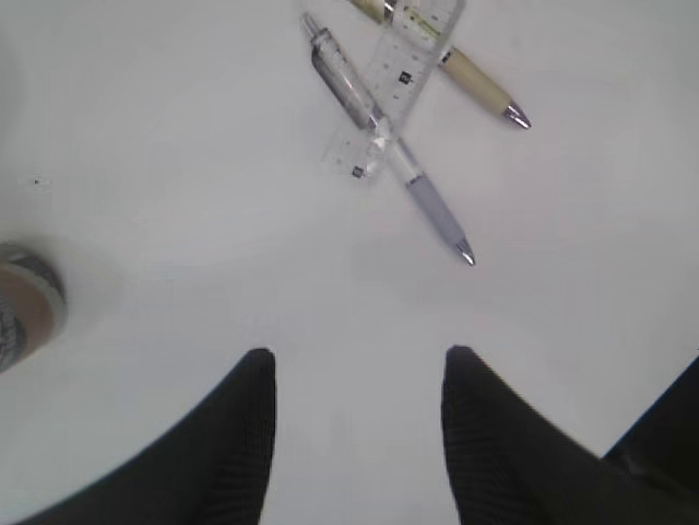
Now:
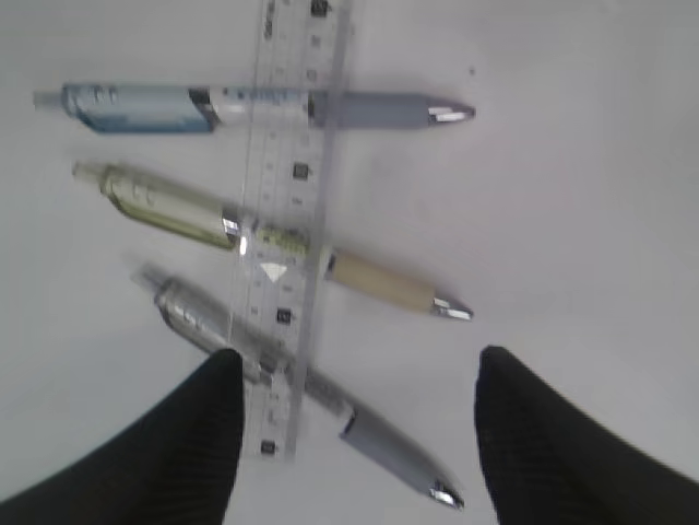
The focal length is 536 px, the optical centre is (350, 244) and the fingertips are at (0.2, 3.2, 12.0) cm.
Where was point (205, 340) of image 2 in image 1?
[339, 80]
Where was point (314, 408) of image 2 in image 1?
[398, 155]
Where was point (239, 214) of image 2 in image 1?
out of view
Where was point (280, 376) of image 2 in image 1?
[384, 124]
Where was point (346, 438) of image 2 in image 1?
[410, 188]
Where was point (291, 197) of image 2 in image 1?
out of view
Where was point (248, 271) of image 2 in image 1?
[392, 37]
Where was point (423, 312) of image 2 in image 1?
[497, 114]
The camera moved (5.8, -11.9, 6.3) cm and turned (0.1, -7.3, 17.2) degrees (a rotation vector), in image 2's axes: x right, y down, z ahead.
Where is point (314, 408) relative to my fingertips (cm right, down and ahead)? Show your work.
In image 1: (398, 155)
Lens distortion: small
Corrected for the turn = (398, 155) rotated by (-0.1, 7.3, -17.2) degrees = (438, 134)
Parallax in y = 134 - 408 = -274 px
Pixels from centre = 134 - 244 = -110 px
Depth = (focal length · move down - pixels from centre · move ahead) / parallax = (536 · (-11.9) - (-110) · 6.3) / (-274) = (-6378.4 - (-693)) / (-274) = -5685.4 / (-274) = 20.7 cm
Right of the camera = (x - centre x) · depth / focal length = (314 - 350) · 20.7 / 536 = -1.4 cm
Down from the camera = (y - centre y) · depth / focal length = (408 - 244) · 20.7 / 536 = 6.3 cm
From the fingertips = (right, down, depth) - fingertips = (-1.4, 6.3, 20.7) - (0.2, 3.2, 12.0) = (-1.6, 3.1, 8.7) cm
Between the fingers? no
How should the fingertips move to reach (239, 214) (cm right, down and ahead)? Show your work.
In image 1: out of view, so can't triangulate
Depth ≈ 19.5 cm
Right of the camera = (x - centre x) · depth / focal length = (239 - 350) · 19.5 / 536 = -4.0 cm
Down from the camera = (y - centre y) · depth / focal length = (214 - 244) · 19.5 / 536 = -1.1 cm
From the fingertips = (right, down, depth) - fingertips = (-4.0, -1.1, 19.5) - (0.2, 3.2, 12.0) = (-4.2, -4.3, 7.5) cm
Between the fingers? no
